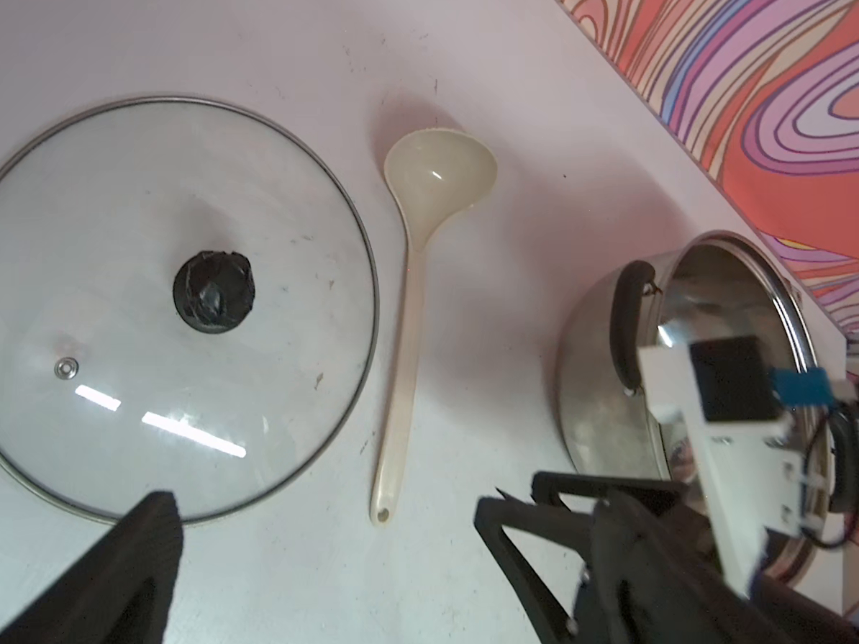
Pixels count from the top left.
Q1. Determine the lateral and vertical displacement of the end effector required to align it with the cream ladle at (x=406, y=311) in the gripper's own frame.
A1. You'd move 0.5 inches to the right and 4.8 inches down.

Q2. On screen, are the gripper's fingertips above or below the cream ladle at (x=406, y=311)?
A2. In the image, the gripper's fingertips are below the cream ladle at (x=406, y=311).

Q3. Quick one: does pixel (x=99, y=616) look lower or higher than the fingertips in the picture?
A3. Pixel (x=99, y=616) is lower in the picture.

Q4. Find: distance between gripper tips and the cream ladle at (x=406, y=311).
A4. 11.1 inches, roughly.

